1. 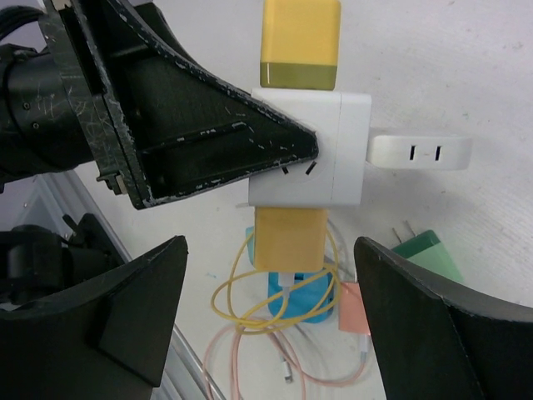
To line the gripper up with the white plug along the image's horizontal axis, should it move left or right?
Right
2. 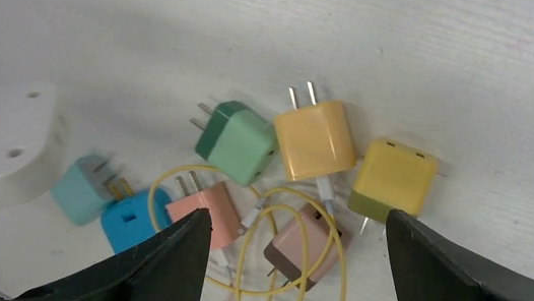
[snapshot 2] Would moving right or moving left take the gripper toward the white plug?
Left
